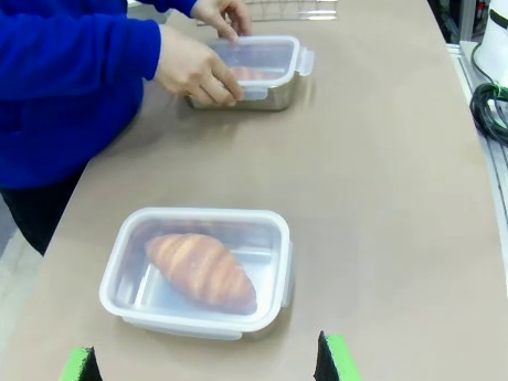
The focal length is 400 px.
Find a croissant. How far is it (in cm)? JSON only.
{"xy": [197, 265], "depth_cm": 42.1}
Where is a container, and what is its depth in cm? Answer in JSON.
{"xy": [136, 293], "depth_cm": 45.5}
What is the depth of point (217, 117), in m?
0.605
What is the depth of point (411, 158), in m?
0.478
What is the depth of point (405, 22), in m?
0.645
